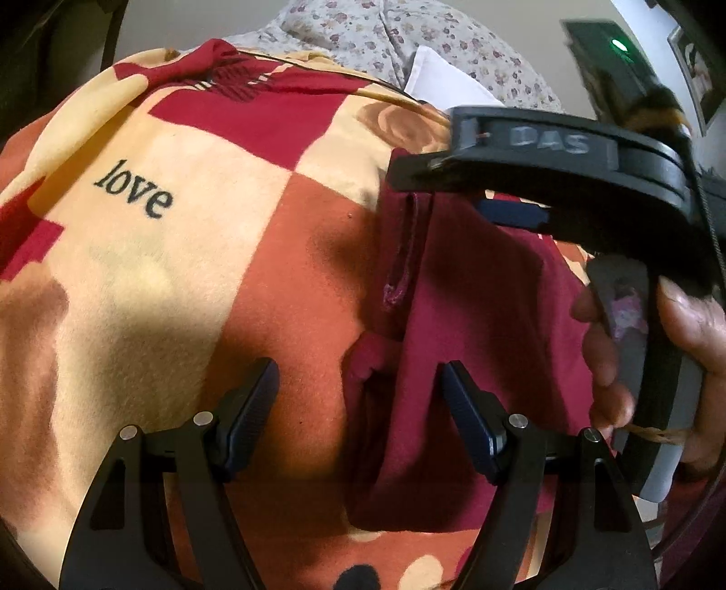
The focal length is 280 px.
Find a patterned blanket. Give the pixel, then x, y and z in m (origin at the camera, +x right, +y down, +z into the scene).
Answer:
[182,253], at (-0.080, -0.019, 0.107)

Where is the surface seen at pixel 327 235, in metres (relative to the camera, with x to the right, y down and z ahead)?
(-0.017, -0.033, 0.148)

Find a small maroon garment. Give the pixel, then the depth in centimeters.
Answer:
(472, 317), 13.1 centimeters

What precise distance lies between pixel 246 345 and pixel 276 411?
0.100 ft

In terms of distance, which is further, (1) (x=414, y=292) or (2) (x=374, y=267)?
(2) (x=374, y=267)

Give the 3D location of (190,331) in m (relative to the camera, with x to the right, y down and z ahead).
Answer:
(-0.068, 0.014, 0.097)

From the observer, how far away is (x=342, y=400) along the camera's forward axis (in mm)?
124

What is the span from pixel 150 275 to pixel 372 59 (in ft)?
2.540

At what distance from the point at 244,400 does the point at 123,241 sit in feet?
0.299

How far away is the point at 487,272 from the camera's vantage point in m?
0.141

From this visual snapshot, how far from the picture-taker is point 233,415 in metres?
0.073

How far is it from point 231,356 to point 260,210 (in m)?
0.076

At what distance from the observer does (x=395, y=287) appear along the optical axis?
131mm

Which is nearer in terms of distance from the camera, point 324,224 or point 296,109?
point 324,224

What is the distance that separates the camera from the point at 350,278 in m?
0.148

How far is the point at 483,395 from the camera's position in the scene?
0.279 ft

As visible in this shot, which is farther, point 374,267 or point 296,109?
point 296,109

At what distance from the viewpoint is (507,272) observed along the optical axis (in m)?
0.147

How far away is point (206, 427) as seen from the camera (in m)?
0.066
